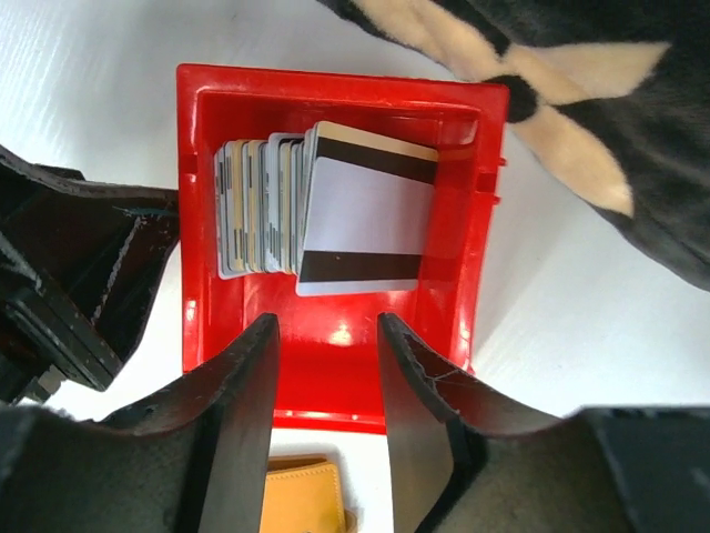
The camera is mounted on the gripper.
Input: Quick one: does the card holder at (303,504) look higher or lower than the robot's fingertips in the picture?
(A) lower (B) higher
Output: (A) lower
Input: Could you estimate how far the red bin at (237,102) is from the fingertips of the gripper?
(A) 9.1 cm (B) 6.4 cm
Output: (A) 9.1 cm
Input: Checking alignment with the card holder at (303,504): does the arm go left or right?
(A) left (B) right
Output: (A) left
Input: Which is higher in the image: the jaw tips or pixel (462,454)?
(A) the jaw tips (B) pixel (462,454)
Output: (A) the jaw tips
